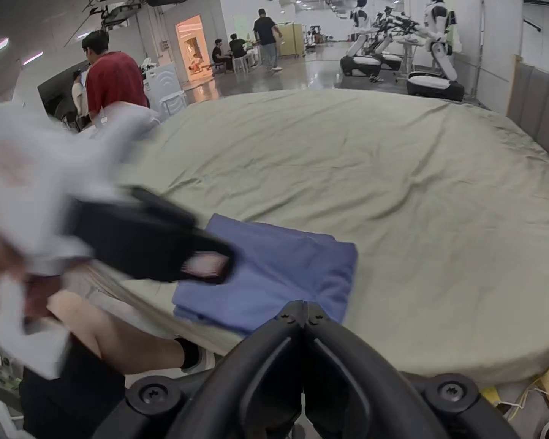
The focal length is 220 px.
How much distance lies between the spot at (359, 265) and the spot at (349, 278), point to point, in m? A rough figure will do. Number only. 0.04
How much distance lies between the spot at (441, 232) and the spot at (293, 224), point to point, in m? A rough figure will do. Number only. 0.26
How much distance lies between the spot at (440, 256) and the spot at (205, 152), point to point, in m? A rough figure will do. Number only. 0.65
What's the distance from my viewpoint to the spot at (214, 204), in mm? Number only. 440
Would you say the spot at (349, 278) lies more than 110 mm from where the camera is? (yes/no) yes
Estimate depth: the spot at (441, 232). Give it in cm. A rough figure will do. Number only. 29
